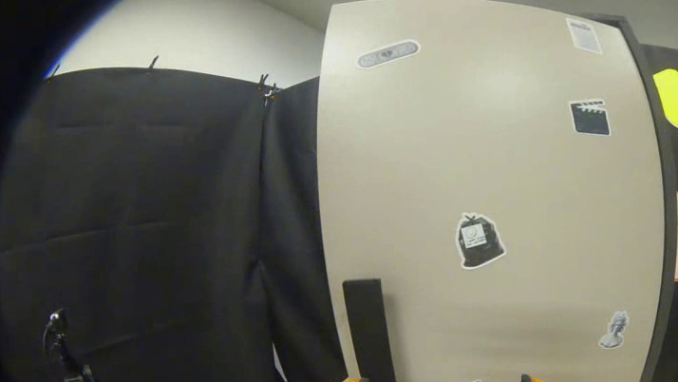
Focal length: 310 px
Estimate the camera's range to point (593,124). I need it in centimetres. It's 21.4cm away.
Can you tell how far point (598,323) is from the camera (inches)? Point (598,323) sits about 7.4in away.
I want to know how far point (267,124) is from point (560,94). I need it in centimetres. They're about 120.0cm apart.
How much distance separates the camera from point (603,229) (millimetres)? 200mm, roughly.
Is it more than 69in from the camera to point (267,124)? No.
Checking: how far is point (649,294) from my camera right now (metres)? Roughly 0.166m.
